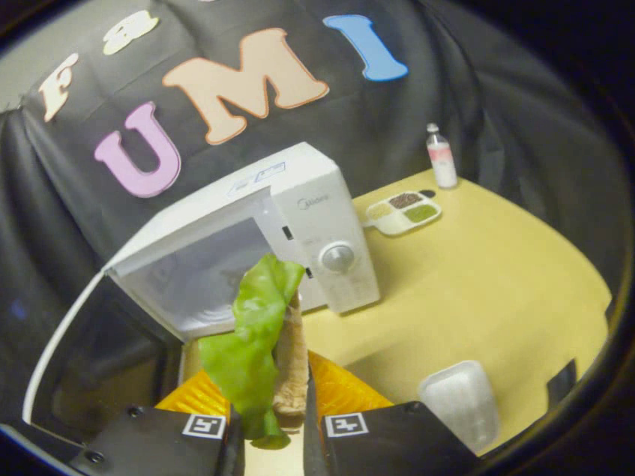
> Please determine whether the spot at 313,259 is closer to the camera than the bottle at pixel 441,156. True or false?
True.
> distance from the divided dish at pixel 404,212 to the microwave at pixel 315,223? Report lengths in mm.
Estimated: 346 mm.
> How far is it from the spot at 138,372 over to the spot at 181,338? Report lengths in mm.
That's roughly 143 mm.
> Could you work out the distance between the spot at 313,259 and the bottle at pixel 441,156? Report lengths in mm.
Straight line: 470 mm.
> Quick one: the spot at 138,372 nearer the lens than the divided dish at pixel 404,212? True or false?
True.
> Distance, the spot at 193,76 to the spot at 330,233? Report lengths in mm.
About 593 mm apart.
